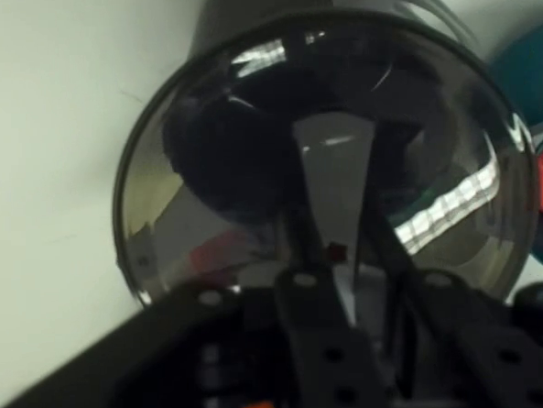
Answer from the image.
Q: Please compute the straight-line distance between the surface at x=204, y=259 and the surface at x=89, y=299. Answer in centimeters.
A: 26.1 centimeters.
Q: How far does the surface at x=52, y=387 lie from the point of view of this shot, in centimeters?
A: 9.7 centimeters.
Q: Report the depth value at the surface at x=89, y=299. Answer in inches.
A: 17.3 inches.
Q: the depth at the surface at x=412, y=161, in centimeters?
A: 19.0 centimeters.
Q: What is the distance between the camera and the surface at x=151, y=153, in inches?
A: 7.4 inches.
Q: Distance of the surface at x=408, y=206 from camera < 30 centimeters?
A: Yes.
